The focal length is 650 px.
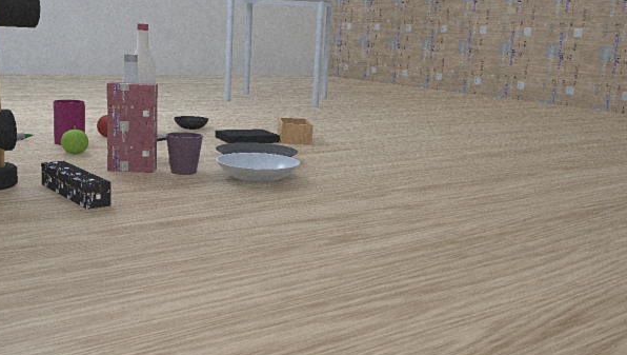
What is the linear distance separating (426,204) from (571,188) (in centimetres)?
41.9

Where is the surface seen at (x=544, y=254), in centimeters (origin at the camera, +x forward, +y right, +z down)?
(96.0, 33.4, 11.1)

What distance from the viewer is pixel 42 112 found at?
2.108 meters

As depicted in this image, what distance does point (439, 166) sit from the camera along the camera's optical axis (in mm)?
1579

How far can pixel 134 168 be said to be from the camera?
1316 millimetres

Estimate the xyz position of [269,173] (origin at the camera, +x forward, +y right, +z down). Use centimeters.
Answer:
(125.4, -8.5, -0.8)

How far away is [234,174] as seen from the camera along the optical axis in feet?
4.173

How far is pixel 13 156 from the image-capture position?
1396 mm

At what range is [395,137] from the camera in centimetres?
201.4

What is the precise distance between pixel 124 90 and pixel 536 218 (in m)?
0.814

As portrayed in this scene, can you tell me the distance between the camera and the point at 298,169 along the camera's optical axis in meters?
1.451

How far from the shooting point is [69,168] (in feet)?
3.711

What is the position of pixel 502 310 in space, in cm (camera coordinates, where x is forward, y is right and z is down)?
(74.8, 21.3, 15.0)

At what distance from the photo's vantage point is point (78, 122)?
155.8 centimetres
